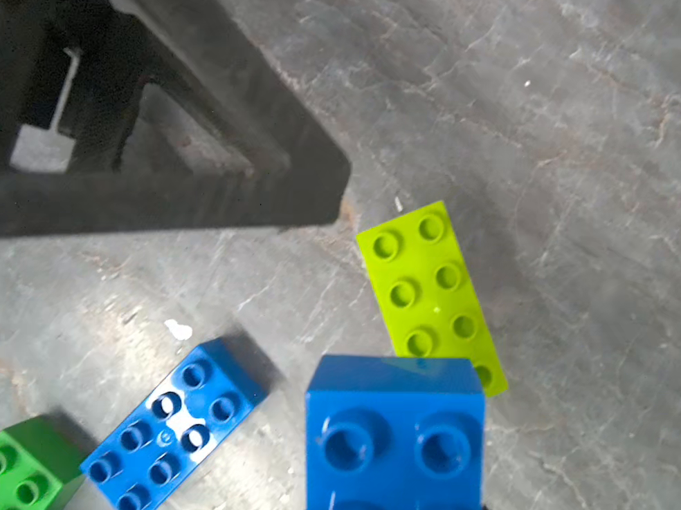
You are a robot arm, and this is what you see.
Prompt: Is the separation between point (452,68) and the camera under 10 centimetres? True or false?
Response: False.

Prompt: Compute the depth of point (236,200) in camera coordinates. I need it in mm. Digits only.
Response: 96

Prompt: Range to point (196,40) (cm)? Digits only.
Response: 8.7

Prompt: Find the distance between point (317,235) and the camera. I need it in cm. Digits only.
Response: 19.9

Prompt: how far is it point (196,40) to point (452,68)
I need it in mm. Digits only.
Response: 136

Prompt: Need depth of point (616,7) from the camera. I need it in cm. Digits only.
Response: 18.8

